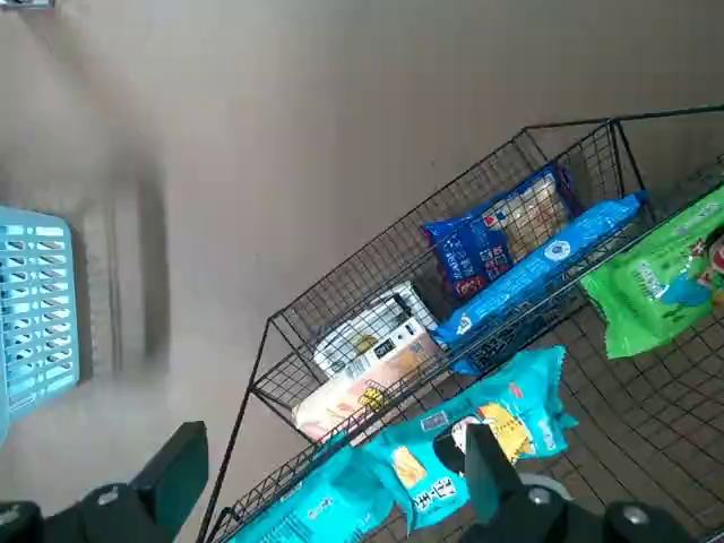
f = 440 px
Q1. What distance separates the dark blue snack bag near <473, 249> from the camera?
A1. From the lens, the dark blue snack bag near <473, 249> is about 53.9 centimetres away.

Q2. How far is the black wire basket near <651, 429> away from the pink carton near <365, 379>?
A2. The segment joining the black wire basket near <651, 429> and the pink carton near <365, 379> has a length of 44.0 centimetres.

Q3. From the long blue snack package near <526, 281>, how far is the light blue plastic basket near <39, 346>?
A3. The vector from the long blue snack package near <526, 281> to the light blue plastic basket near <39, 346> has a length of 59.3 centimetres.

